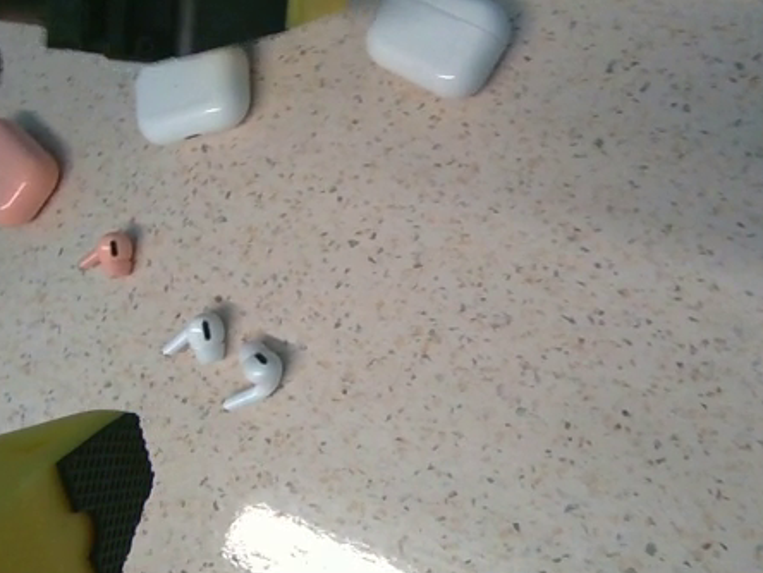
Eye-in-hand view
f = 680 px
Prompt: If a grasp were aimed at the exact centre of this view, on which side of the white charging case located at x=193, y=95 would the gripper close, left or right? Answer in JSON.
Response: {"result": "right"}

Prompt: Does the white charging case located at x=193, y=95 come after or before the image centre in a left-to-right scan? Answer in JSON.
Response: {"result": "before"}

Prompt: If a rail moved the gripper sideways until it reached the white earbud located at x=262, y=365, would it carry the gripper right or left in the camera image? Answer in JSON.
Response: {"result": "left"}

